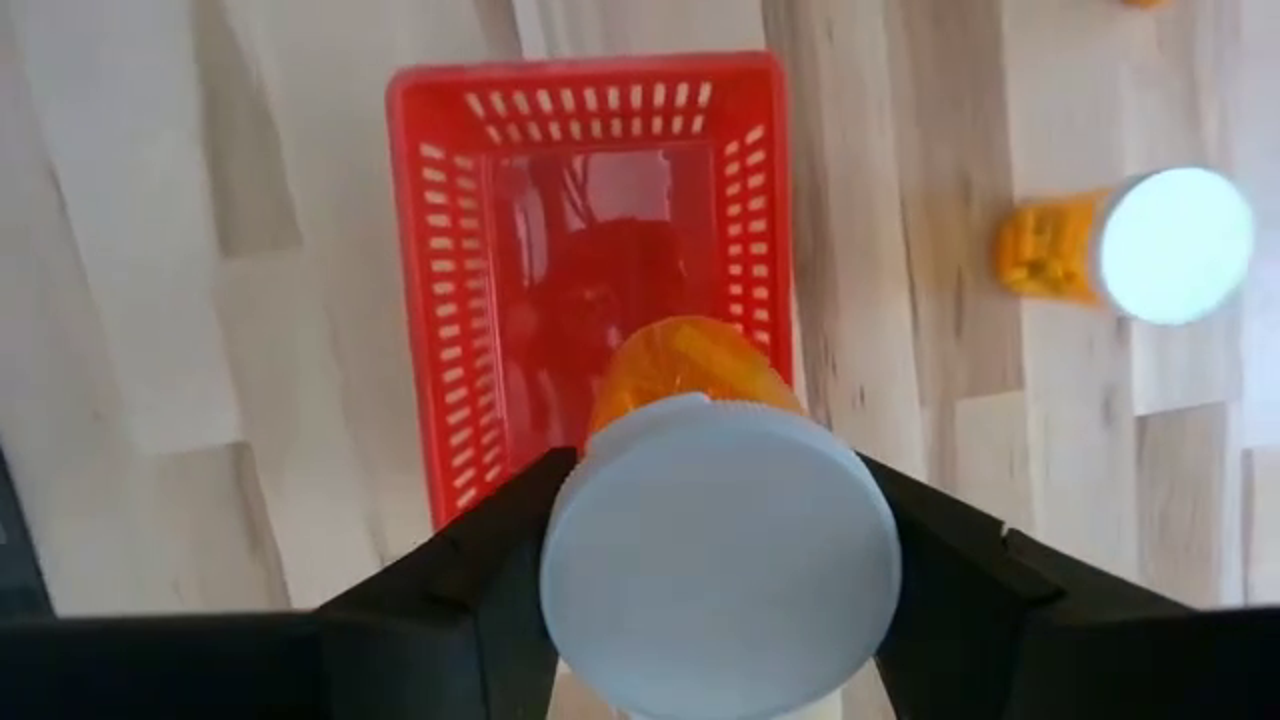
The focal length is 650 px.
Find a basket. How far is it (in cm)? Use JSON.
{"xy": [429, 301], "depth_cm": 19.3}
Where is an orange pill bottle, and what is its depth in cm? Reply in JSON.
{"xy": [689, 451], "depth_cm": 7.4}
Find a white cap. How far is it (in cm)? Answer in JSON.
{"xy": [1131, 245], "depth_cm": 18.4}
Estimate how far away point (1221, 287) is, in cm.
18.6
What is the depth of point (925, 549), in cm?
7.5
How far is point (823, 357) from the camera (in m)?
0.254
